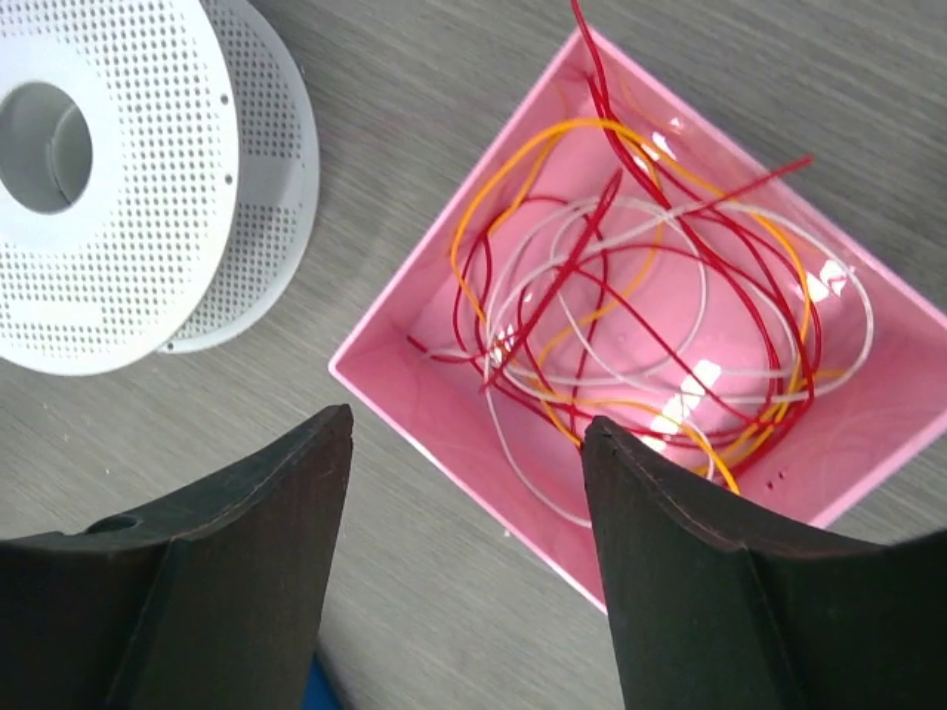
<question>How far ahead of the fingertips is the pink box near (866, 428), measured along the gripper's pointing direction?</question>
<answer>About 26 mm.</answer>
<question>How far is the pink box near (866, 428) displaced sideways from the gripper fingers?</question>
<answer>137 mm right.</answer>
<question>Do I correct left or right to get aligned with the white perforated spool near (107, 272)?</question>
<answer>Left.</answer>
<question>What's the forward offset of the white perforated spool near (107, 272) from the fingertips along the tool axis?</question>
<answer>About 103 mm.</answer>
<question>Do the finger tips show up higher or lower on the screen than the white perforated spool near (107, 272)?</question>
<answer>Lower.</answer>
